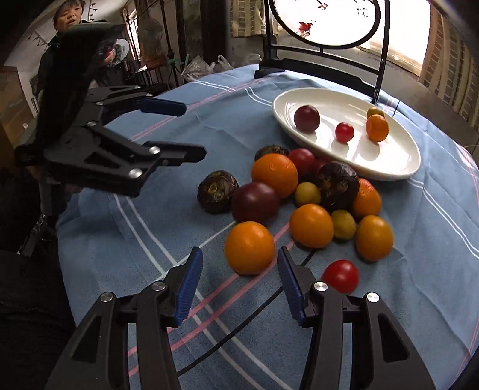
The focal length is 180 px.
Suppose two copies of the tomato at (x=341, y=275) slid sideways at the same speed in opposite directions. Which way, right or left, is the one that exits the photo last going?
left
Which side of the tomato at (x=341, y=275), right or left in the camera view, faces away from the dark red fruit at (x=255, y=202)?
right
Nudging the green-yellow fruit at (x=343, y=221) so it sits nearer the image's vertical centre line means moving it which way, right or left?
left
